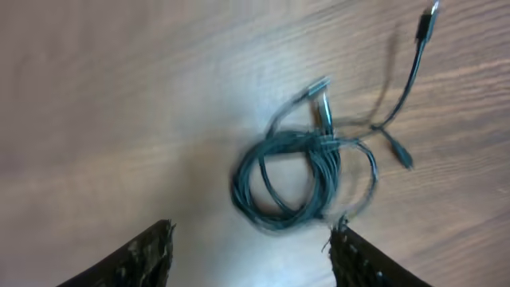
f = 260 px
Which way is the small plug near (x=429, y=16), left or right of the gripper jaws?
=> Right.
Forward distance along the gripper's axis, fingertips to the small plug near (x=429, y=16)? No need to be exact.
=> 23 cm.
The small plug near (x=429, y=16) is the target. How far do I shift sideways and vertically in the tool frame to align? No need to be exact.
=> Right 18 cm, up 7 cm.
